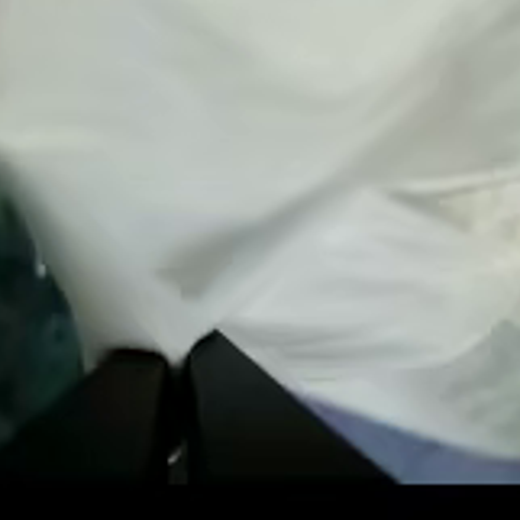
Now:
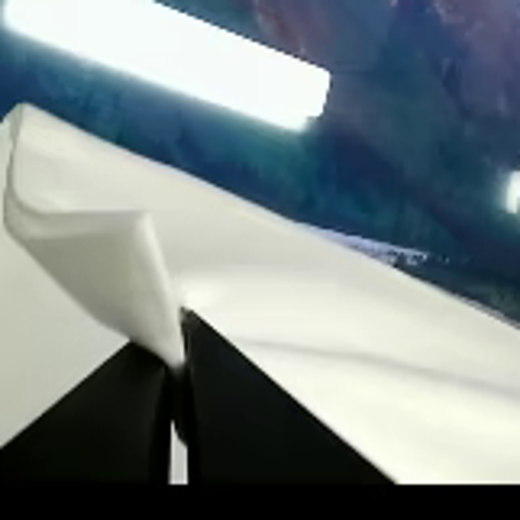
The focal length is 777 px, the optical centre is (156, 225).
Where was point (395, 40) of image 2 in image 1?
out of view
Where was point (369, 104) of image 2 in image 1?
out of view
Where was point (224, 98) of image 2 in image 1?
out of view
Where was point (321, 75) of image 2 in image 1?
out of view
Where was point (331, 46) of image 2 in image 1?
out of view
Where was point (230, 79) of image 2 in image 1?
out of view
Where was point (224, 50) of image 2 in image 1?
out of view
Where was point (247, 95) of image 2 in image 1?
out of view
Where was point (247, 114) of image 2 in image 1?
out of view
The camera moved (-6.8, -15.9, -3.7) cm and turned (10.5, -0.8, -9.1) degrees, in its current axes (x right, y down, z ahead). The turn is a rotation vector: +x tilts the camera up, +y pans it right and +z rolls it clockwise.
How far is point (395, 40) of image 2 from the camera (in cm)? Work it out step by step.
Match in image 1: out of view, so can't triangulate
Depth by eye ≈ 35.3 cm
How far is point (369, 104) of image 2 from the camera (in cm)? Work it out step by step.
Match in image 1: out of view, so can't triangulate
Depth by eye ≈ 35.0 cm
